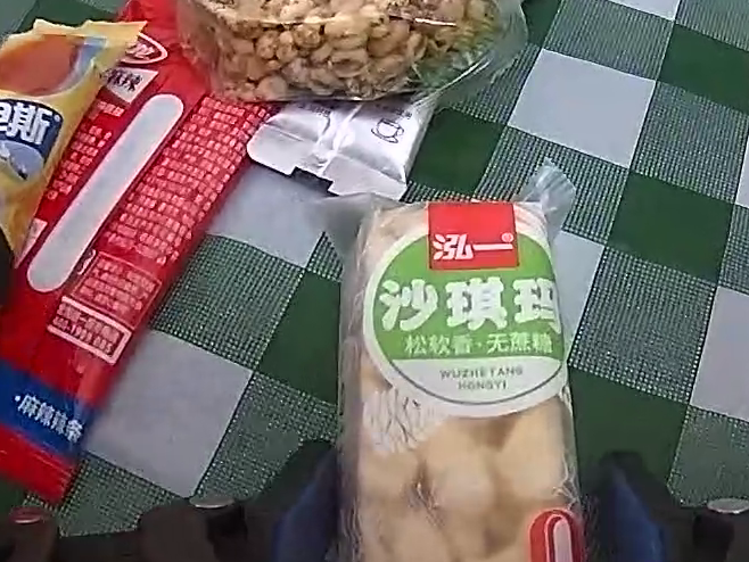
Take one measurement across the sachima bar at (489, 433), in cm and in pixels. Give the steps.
True span: about 3.7 cm
Edge pixels: (340, 436), (573, 432)
Span in the image = sqrt((573 - 340)^2 + (436 - 432)^2) = 233 px
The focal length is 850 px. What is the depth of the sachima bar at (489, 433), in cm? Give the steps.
Depth = focal length * true span / span in the image = 850 * 3.7 / 233 = 13.5 cm
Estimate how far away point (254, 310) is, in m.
0.18
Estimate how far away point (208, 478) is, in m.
0.17
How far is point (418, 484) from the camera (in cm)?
12.6
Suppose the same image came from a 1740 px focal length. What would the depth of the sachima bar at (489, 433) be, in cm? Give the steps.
Depth = focal length * true span / span in the image = 1740 * 3.7 / 233 = 27.6 cm
